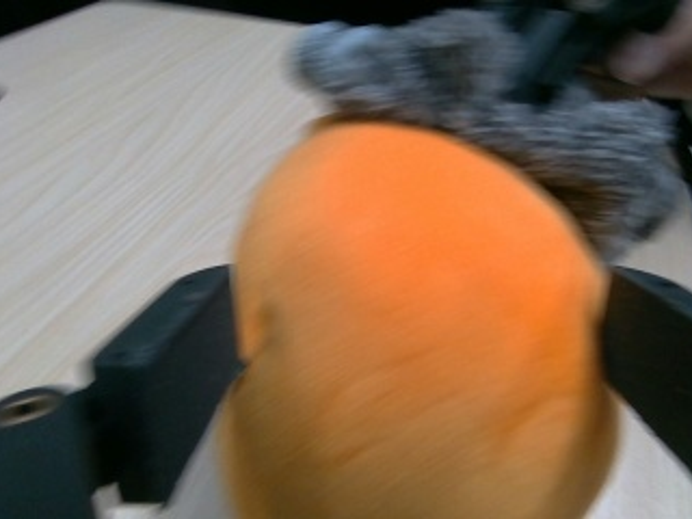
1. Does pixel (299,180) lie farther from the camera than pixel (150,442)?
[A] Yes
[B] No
[A]
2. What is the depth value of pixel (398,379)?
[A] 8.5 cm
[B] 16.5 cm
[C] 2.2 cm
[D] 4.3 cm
[A]
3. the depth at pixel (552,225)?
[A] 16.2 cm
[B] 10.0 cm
[B]
